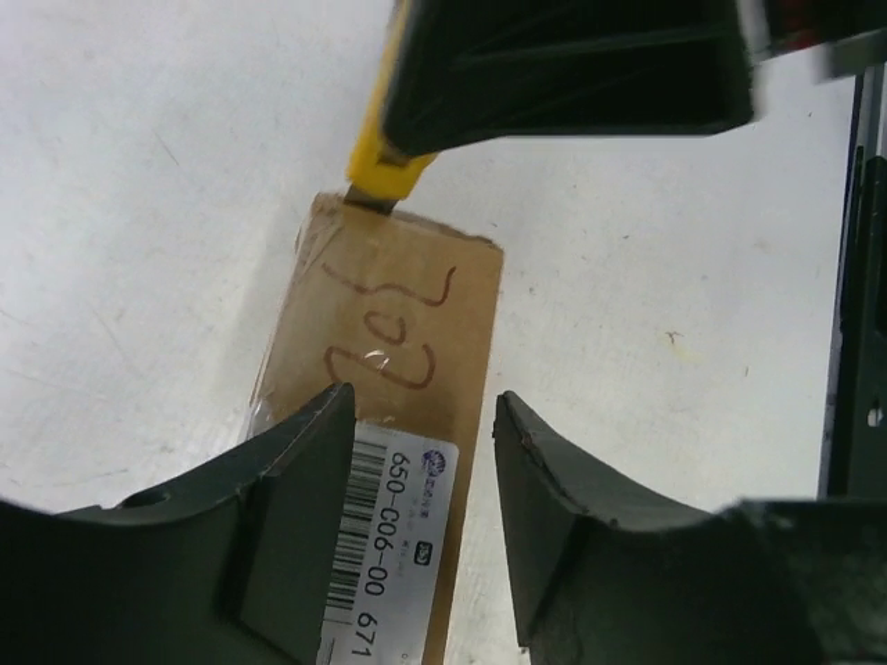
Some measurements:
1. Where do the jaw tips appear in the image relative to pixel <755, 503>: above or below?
above
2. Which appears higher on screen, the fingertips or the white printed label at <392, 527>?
the fingertips
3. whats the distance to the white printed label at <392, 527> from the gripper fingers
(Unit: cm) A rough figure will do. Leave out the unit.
4
